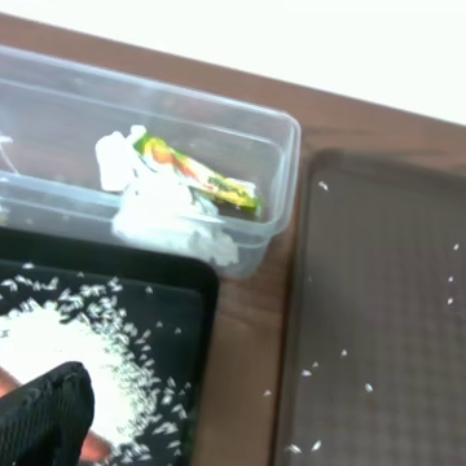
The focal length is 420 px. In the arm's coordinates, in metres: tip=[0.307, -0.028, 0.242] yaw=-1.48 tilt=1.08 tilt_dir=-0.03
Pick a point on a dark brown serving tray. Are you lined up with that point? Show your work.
Dark brown serving tray: pixel (390, 212)
Going straight down, the gripper lands: below the image
Error right in the image ≈ 0.174 m
Error up in the image ≈ 0.257 m
Image right, in the arm's axes = (cos(yaw), sin(yaw)) = (cos(-1.48), sin(-1.48)) = (0.091, -0.996)
Image up, in the arm's axes = (-sin(yaw), cos(yaw)) = (0.996, 0.091)
Move = error right × image right + error up × image up = 0.174 × (0.091, -0.996) + 0.257 × (0.996, 0.091) = (0.272, -0.150) m
New position = tip + move = (0.307, -0.028) + (0.272, -0.150) = (0.579, -0.178) m
Length of the move = √(0.272² + (-0.150)²) = 0.311 m
Lined up (within 0.02 m)? 0.311 ≥ 0.02, so no
